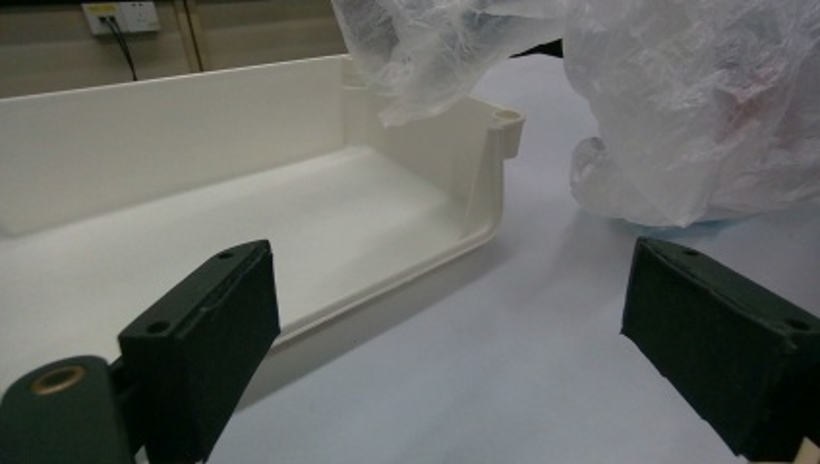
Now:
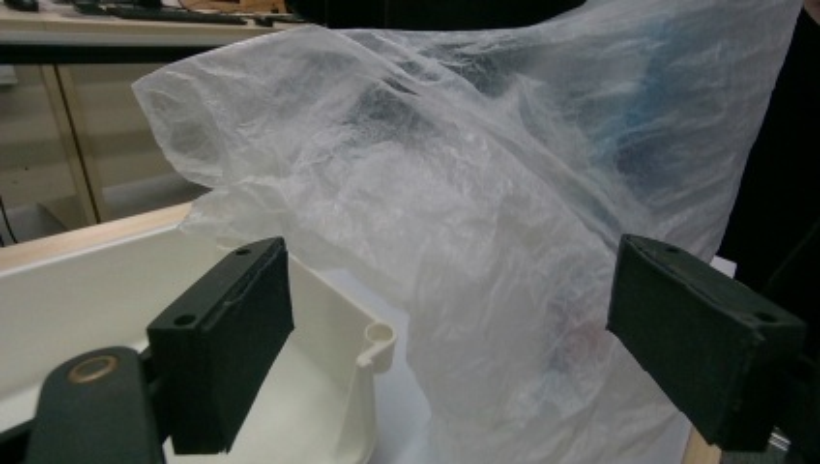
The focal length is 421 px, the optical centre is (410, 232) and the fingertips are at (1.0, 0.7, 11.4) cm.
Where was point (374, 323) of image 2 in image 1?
[501, 110]
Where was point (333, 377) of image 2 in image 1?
[452, 193]
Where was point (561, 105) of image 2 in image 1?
out of view
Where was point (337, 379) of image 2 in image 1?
[456, 193]
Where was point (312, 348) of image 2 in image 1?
[430, 169]
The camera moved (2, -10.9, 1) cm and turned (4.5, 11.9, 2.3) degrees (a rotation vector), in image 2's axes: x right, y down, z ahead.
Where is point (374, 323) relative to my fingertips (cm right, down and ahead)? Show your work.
Same point in image 1: (501, 110)
Lens distortion: small
With the camera's turn undone = (501, 110) rotated by (-4.5, -11.9, -2.3) degrees = (407, 146)
Parallax in y = 146 - 323 = -177 px
Pixels from centre = 146 - 232 = -86 px
Depth = (focal length * move down - pixels from centre * move ahead) / parallax = (421 * (-10.9) - (-86) * 1) / (-177) = (-4588.9 - (-86)) / (-177) = -4502.9 / (-177) = 25.4 cm
Right of the camera = (x - centre x) * depth / focal length = (374 - 410) * 25.4 / 421 = -2.2 cm
Down from the camera = (y - centre y) * depth / focal length = (323 - 232) * 25.4 / 421 = 5.5 cm
Offset = (right, down, depth) - fingertips = (-2.2, 5.5, 25.4) - (1.0, 0.7, 11.4) = (-3.2, 4.8, 14.0) cm
Is that point where the fingertips would close? no
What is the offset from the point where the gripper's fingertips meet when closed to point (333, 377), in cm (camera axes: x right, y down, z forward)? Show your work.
Same point in image 1: (452, 193)
Lens distortion: small
With the camera's turn undone = (452, 193) rotated by (-4.5, -11.9, -2.3) degrees = (363, 226)
Parallax in y = 226 - 377 = -151 px
Pixels from centre = 226 - 232 = -6 px
Depth = (focal length * move down - pixels from centre * move ahead) / parallax = (421 * (-10.9) - (-6) * 1) / (-151) = (-4588.9 - (-6)) / (-151) = -4582.9 / (-151) = 30.4 cm
Right of the camera = (x - centre x) * depth / focal length = (333 - 410) * 30.4 / 421 = -5.6 cm
Down from the camera = (y - centre y) * depth / focal length = (377 - 232) * 30.4 / 421 = 10.5 cm
Offset = (right, down, depth) - fingertips = (-5.6, 10.5, 30.4) - (1.0, 0.7, 11.4) = (-6.6, 9.8, 19.0) cm
Is that point where the fingertips would close? no
